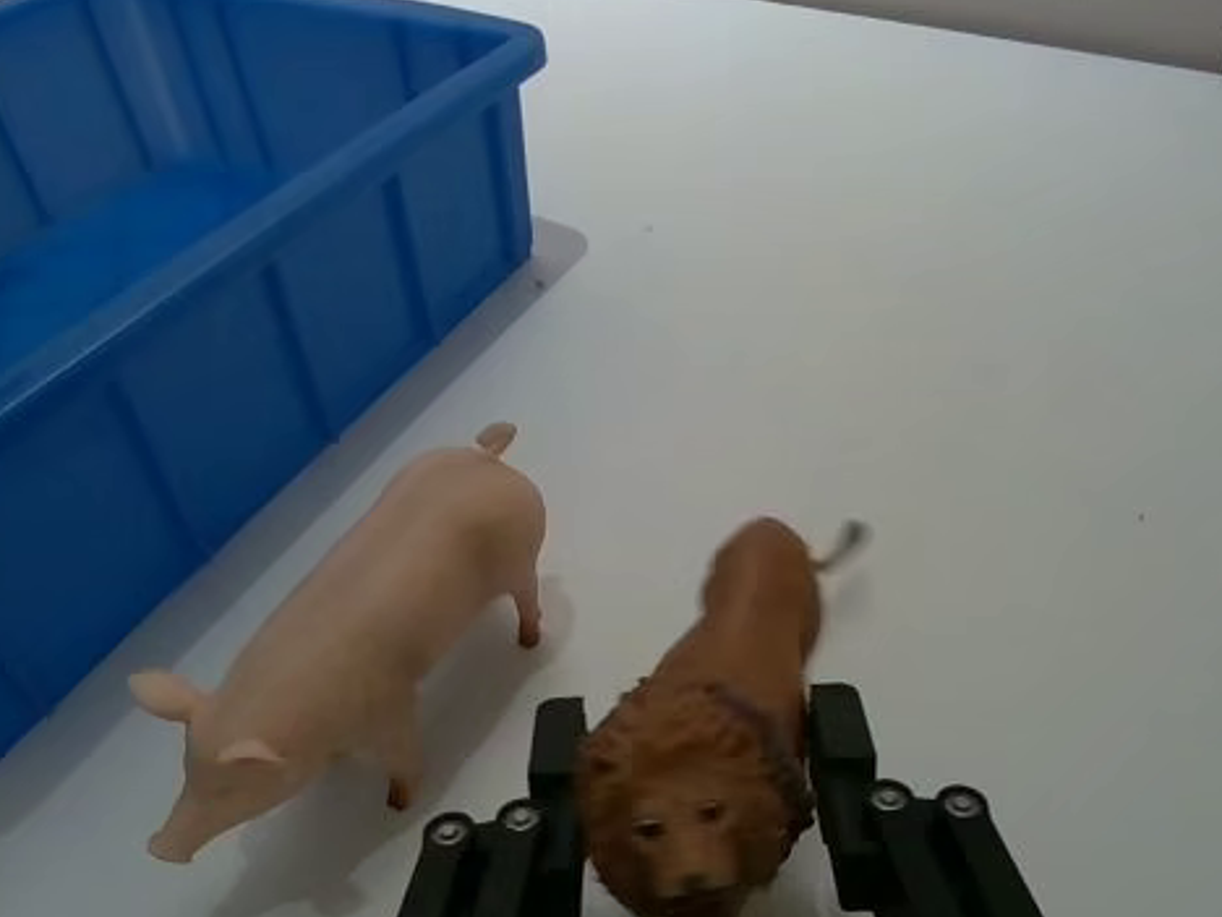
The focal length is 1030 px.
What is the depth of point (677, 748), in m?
0.15
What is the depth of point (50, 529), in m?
0.20
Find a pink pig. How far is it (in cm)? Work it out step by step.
Location: (322, 688)
Opposite edges: (168, 817), (545, 528)
Size in the image = sqrt((545 - 168)^2 + (817 - 528)^2) = 475 px
Physical size ≈ 8.4 cm
Depth = focal length * physical size / size in the image = 1030 * 8.4 / 475 = 18.2 cm
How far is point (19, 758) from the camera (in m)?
0.21
